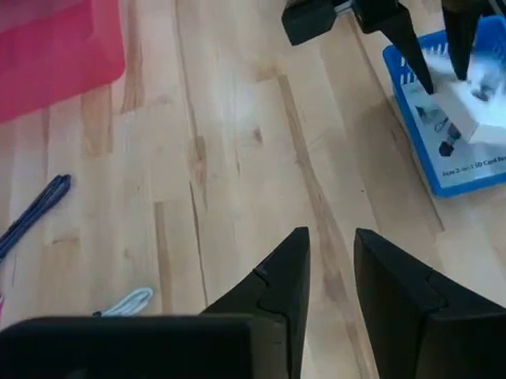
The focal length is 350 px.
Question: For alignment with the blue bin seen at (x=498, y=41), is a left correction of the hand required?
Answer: No.

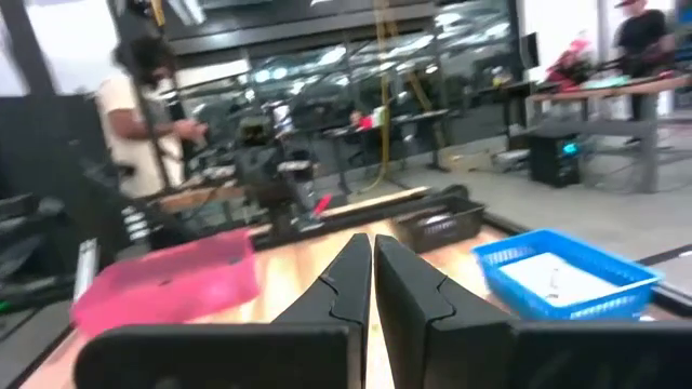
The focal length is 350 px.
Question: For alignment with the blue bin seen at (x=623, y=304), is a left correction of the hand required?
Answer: No.

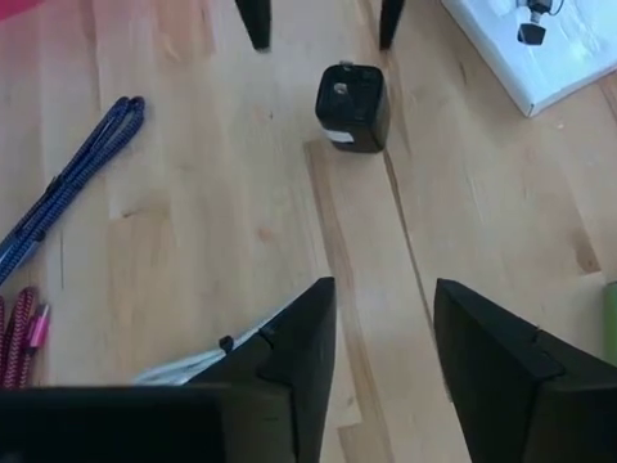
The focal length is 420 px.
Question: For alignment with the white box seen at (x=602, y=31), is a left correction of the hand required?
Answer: No.

